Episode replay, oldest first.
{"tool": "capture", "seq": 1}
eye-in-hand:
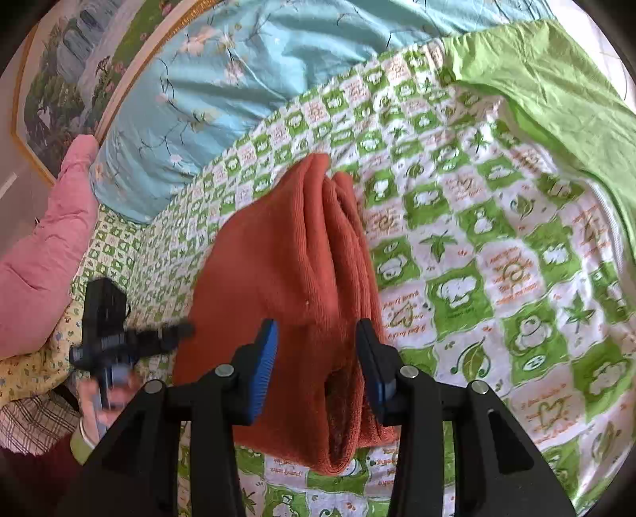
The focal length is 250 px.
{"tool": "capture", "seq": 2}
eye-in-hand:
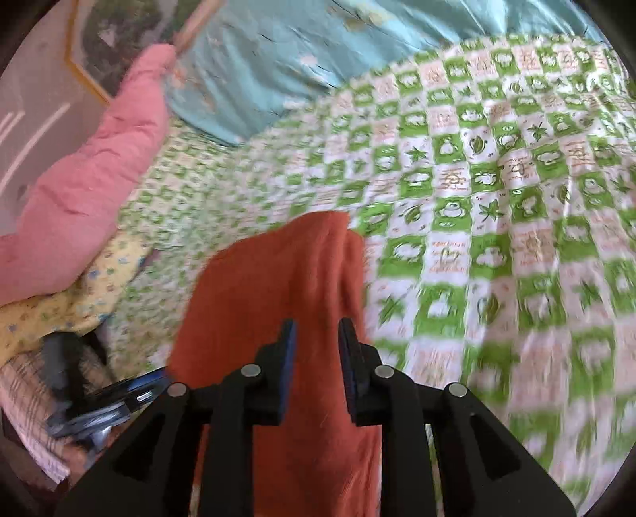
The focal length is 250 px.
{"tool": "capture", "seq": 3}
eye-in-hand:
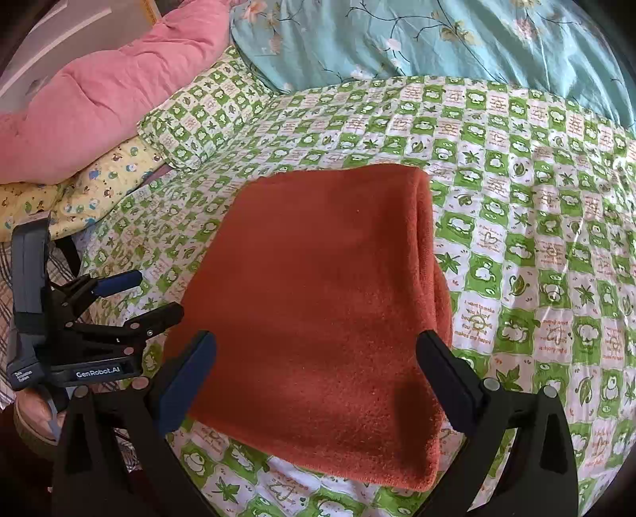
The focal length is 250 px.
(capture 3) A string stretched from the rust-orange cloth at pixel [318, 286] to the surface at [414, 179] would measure 0.124 m.
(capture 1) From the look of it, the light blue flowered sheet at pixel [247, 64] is 0.323 m from the camera.
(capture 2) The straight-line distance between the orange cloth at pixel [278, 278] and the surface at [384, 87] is 0.326 m.
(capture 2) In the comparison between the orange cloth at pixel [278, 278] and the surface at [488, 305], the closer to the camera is the surface at [488, 305].
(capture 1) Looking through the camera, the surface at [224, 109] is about 0.402 m away.
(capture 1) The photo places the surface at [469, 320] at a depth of 0.122 m.
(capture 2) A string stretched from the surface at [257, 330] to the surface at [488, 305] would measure 0.174 m.
